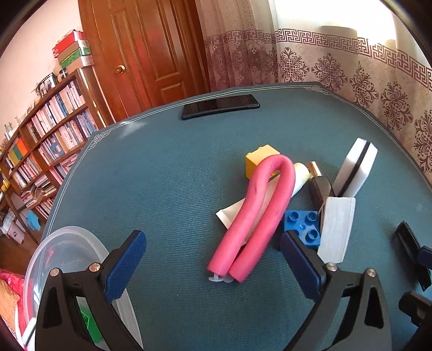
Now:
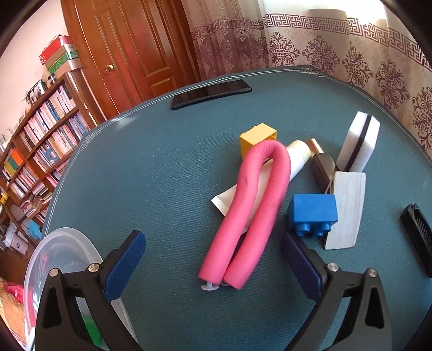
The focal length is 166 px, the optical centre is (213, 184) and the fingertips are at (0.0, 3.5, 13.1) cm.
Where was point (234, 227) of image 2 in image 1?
[241, 229]
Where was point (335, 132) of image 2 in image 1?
[335, 155]
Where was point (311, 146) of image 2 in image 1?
[310, 169]
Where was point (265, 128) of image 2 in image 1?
[269, 150]
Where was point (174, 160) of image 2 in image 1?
[181, 170]
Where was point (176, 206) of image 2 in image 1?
[183, 215]
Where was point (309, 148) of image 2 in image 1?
[309, 171]
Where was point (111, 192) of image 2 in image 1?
[118, 195]
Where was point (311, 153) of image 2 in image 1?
[310, 176]
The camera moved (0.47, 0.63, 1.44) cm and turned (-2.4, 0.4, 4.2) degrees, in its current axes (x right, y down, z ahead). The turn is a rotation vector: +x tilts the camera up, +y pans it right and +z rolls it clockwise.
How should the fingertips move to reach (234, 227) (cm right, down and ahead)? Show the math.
Same point in image 1: (241, 229)
Lens distortion: small
Without the rotation = (241, 229) rotated by (2.4, -0.4, -4.2) degrees = (242, 219)
Disparity in x = 242 - 234 = 8 px, too small to triangulate
Estimated depth ~ 10.3 cm
Right of the camera = (x - centre x) * depth / focal length = (234 - 213) * 10.3 / 166 = 1.3 cm
Down from the camera = (y - centre y) * depth / focal length = (227 - 184) * 10.3 / 166 = 2.7 cm
Offset = (right, down, depth) - fingertips = (1.3, 2.7, 10.3) - (0.0, 3.5, 13.1) = (1.3, -0.8, -2.8) cm
If I closed now, would that point be between the fingertips? maybe
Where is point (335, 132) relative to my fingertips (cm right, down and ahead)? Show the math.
Same point in image 1: (335, 155)
Lens distortion: too large to triangulate
Estimated depth ~ 16.6 cm
Right of the camera ~ 16.0 cm
Down from the camera ~ -6.7 cm
Offset = (right, down, depth) - fingertips = (16.0, -6.7, 16.6) - (0.0, 3.5, 13.1) = (16.0, -10.2, 3.5) cm
If I closed now, would that point be between the fingertips? no
